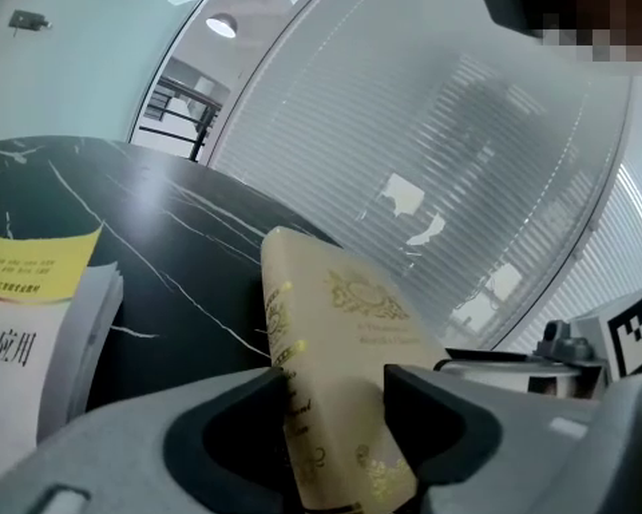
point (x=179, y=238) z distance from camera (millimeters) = 197
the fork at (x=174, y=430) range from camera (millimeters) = not in the image
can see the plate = N
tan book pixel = (x=339, y=336)
